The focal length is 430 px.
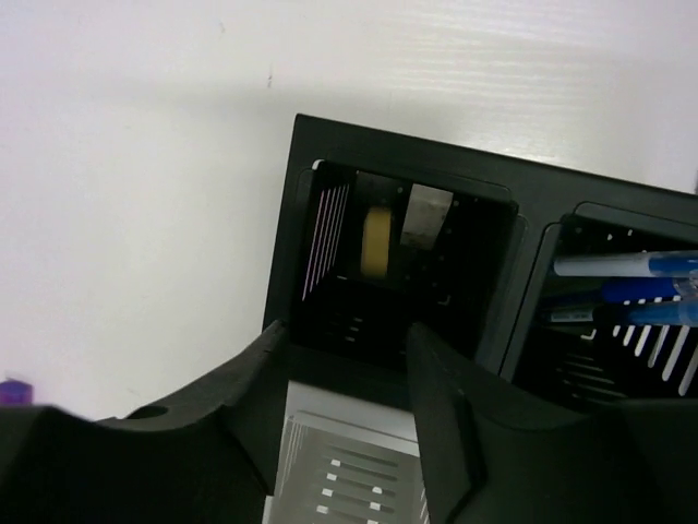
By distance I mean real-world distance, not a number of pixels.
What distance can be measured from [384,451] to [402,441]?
21mm

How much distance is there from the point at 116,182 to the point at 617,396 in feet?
1.120

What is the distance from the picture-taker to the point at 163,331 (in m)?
0.335

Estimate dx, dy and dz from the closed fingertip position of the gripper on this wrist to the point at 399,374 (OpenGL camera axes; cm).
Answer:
(2.0, -2.2, -2.6)

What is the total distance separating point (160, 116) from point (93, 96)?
5.3 cm

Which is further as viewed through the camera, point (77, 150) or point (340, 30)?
point (77, 150)

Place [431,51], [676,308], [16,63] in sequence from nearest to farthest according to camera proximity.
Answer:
[676,308] → [431,51] → [16,63]

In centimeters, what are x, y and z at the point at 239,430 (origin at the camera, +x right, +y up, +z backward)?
(-2.2, -3.1, -8.1)

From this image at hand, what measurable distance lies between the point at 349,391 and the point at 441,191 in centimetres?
10.4

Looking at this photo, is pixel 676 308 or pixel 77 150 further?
pixel 77 150

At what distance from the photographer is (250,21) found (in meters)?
0.275

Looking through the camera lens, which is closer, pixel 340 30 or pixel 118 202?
pixel 340 30

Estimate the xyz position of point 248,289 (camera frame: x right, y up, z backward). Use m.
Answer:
(-0.080, -0.017, -0.317)

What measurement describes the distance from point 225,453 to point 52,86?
342 mm

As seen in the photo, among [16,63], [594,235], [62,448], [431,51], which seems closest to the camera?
[62,448]

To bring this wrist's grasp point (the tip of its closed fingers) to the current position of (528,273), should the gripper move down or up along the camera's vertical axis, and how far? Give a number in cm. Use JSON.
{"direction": "up", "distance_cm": 1.9}

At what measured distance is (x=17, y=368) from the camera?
0.364 meters

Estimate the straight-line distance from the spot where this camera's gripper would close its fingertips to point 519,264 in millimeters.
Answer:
67

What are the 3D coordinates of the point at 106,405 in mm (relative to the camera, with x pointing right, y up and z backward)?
(-212, -117, -360)

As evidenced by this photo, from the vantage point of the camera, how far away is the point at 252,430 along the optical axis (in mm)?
91

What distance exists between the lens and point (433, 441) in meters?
0.104

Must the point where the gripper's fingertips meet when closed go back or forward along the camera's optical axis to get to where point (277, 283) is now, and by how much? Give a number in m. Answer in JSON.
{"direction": "forward", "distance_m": 0.024}

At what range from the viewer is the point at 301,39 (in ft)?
0.895

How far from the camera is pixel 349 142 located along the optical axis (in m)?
0.157

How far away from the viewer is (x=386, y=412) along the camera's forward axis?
179 millimetres

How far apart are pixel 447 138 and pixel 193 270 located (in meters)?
0.204

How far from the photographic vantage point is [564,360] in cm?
22.9
